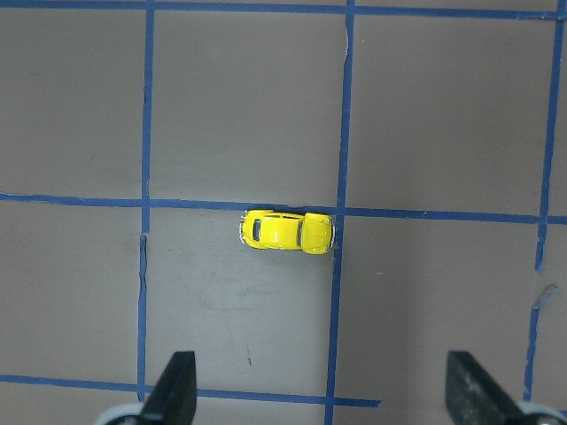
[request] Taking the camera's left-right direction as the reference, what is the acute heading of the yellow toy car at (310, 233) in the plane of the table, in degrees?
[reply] 4
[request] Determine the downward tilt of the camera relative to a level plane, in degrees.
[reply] 86
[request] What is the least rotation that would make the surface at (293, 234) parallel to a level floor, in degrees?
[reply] 13
